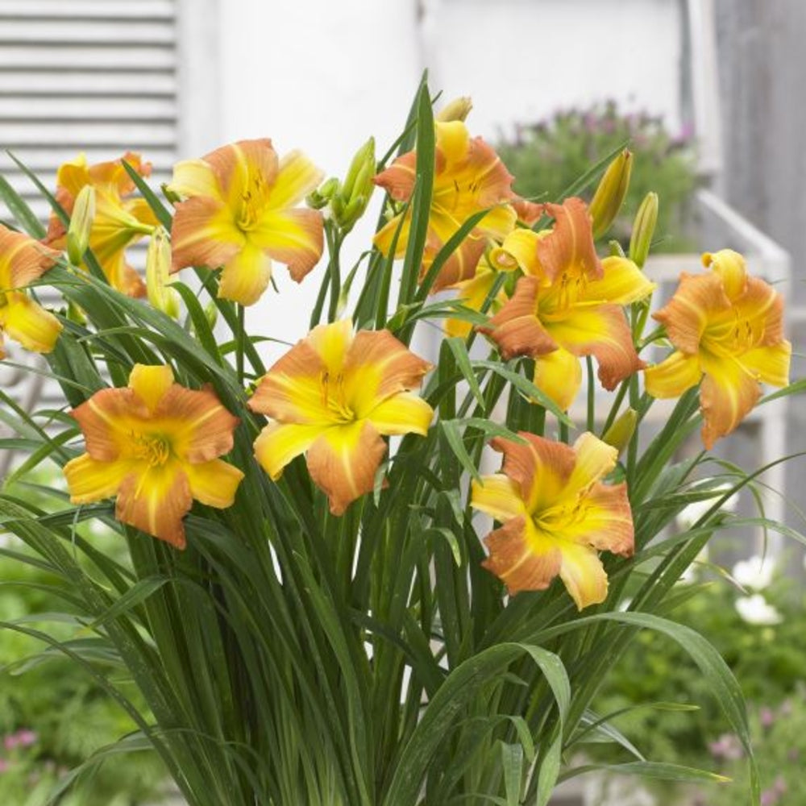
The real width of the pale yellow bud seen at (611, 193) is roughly 0.02 m.
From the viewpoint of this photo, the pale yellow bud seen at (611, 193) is 1.72 m away.
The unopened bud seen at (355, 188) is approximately 0.02 m in width.
